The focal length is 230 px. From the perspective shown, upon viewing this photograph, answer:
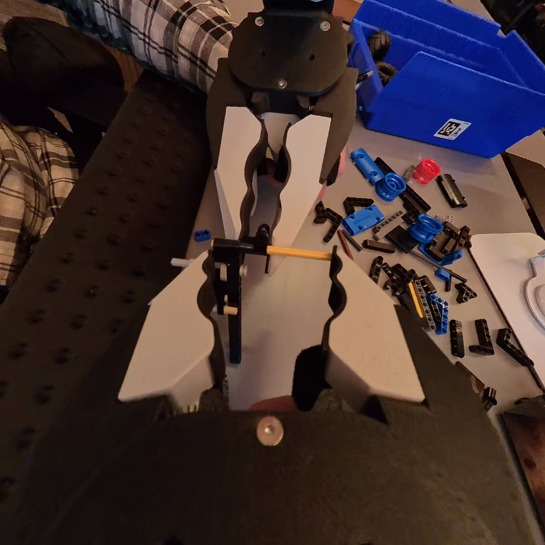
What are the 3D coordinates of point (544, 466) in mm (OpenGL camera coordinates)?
(222, -159, -187)

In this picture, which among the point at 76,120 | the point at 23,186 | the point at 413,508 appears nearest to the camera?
the point at 413,508

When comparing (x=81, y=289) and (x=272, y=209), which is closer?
(x=81, y=289)

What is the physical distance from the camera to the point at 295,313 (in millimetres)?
214

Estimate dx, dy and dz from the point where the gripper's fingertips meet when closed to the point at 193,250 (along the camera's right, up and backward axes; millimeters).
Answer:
(-75, 6, -63)

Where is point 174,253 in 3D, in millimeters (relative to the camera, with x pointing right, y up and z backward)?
(-83, 16, -194)

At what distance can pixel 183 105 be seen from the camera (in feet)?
0.840

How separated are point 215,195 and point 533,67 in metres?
0.564

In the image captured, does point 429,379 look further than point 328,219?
No

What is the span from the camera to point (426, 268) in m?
0.276

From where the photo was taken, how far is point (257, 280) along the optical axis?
8.59 inches

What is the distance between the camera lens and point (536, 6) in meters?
1.572

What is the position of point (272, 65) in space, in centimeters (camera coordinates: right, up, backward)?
(0.0, 12.6, -13.9)

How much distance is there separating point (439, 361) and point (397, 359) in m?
0.012

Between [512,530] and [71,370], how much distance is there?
197 millimetres

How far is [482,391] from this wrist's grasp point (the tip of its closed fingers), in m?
0.255

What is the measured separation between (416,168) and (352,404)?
0.376 m

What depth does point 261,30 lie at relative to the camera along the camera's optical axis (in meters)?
0.141

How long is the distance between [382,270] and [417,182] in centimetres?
17.7

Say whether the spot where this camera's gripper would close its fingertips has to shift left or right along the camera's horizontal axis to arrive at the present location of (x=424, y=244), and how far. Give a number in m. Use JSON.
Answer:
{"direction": "right", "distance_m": 0.191}

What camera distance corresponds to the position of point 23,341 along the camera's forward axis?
5.61 inches

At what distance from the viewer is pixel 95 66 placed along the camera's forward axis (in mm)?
330

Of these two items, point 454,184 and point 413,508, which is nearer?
point 413,508

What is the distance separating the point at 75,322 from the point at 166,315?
0.384 feet

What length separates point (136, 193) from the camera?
201 mm

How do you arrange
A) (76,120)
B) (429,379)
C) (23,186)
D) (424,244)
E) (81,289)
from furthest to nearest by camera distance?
(76,120)
(424,244)
(23,186)
(81,289)
(429,379)

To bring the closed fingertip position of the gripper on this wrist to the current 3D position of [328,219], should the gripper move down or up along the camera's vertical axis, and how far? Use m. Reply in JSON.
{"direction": "up", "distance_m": 0.047}
